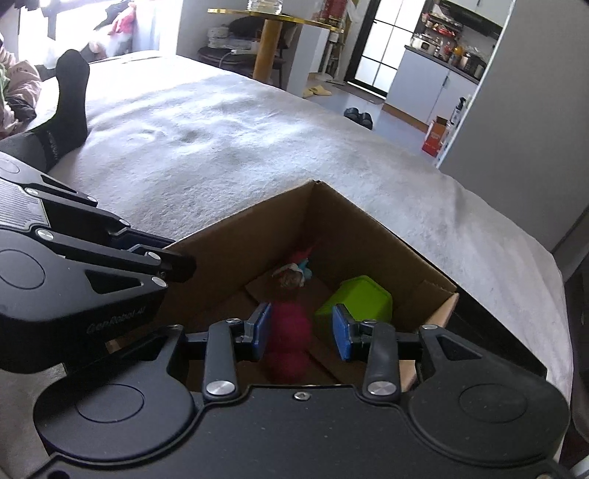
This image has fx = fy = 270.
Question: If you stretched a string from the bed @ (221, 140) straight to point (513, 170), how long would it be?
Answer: Around 1507 mm.

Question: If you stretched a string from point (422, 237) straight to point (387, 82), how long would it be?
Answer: Around 3112 mm.

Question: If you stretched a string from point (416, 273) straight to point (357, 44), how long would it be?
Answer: Around 3452 mm.

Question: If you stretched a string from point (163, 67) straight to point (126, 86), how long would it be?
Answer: Around 242 mm.

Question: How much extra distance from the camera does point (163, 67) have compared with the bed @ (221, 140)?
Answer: Around 324 mm.

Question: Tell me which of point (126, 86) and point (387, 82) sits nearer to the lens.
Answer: Point (126, 86).

